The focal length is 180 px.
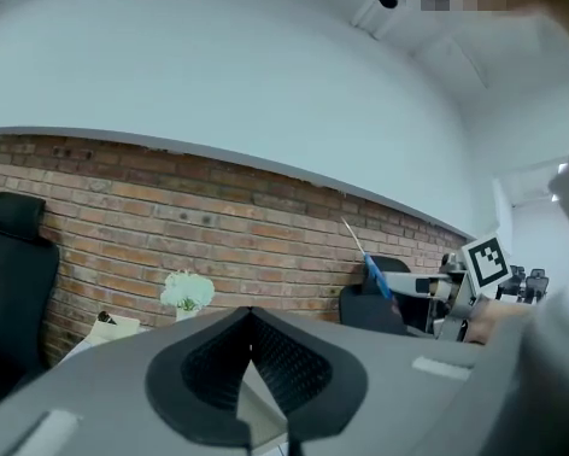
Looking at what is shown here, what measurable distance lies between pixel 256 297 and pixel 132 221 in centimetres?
55.5

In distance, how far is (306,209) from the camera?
796 mm

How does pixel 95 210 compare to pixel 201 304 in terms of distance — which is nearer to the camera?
pixel 201 304

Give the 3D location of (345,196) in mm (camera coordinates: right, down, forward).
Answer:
(302, -154, 890)

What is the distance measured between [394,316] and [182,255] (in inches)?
40.43

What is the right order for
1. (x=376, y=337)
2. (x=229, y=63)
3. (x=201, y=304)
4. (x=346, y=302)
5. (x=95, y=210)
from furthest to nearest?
(x=346, y=302) → (x=229, y=63) → (x=95, y=210) → (x=201, y=304) → (x=376, y=337)

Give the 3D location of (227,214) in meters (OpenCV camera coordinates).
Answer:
(-0.213, -0.051, 0.655)

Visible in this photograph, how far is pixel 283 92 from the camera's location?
0.617m

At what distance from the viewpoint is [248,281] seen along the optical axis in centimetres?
68.3

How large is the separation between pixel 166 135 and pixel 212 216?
323mm

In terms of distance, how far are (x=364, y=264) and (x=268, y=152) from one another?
73.6cm

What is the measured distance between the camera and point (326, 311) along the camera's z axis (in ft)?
2.719

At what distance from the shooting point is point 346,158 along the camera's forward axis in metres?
0.722

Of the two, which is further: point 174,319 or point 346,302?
point 346,302

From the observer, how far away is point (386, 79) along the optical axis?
3.069 feet

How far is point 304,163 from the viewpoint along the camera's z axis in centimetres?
63.6

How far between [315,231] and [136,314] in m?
0.797

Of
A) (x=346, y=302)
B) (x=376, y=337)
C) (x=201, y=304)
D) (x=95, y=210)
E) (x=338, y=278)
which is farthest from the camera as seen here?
(x=338, y=278)

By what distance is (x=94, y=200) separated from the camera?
1.463ft

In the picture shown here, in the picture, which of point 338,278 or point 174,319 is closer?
point 174,319

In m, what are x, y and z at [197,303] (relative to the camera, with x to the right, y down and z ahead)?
(-0.203, 0.185, 0.387)

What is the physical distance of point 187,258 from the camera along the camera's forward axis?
592 mm

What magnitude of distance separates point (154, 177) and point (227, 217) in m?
0.315
